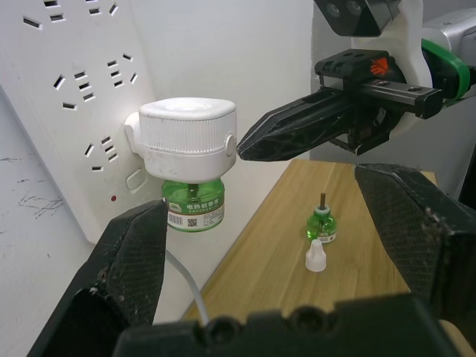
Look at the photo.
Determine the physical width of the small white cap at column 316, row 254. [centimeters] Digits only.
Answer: 2.6
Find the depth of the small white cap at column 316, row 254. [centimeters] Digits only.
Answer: 39.9
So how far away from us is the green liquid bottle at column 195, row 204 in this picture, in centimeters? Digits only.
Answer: 18.5
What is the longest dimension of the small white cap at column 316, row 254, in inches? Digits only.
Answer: 1.8
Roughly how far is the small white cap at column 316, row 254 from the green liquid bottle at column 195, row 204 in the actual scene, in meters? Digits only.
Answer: 0.267
